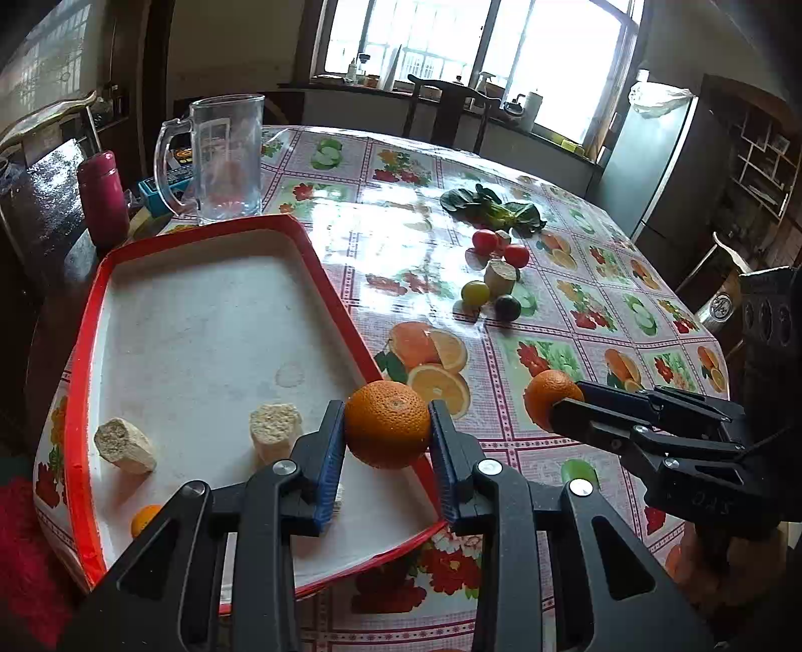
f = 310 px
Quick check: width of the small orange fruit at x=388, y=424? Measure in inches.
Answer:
1.2 in
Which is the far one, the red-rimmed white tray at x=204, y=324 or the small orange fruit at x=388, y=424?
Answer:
The red-rimmed white tray is further away.
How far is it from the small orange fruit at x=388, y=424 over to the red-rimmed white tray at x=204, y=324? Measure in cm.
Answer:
About 18.5 cm apart.
